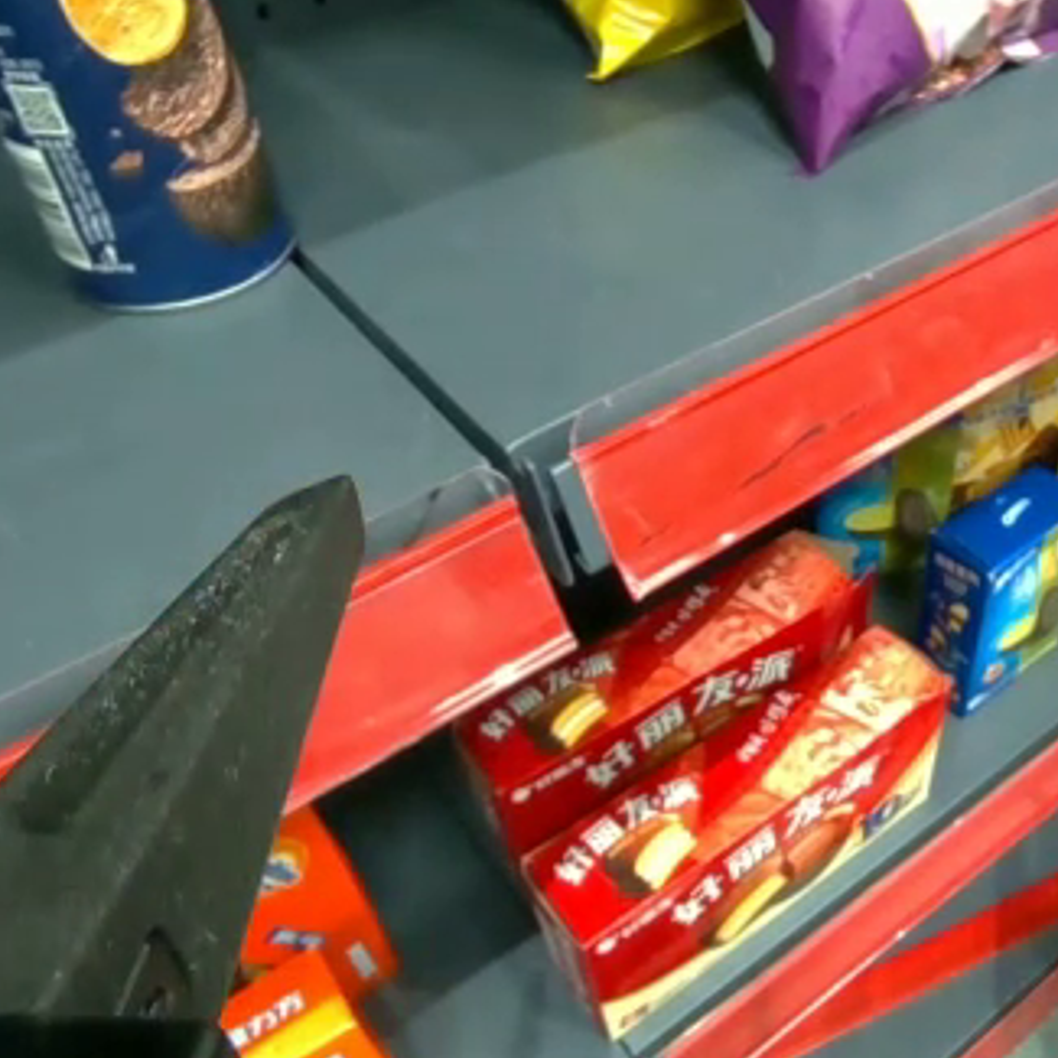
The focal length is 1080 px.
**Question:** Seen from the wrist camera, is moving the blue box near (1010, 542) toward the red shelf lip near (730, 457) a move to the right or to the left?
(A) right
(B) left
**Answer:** B

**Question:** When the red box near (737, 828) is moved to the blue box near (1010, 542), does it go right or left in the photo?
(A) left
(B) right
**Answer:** B

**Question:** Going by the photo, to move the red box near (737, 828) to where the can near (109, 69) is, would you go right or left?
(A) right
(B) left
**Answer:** B

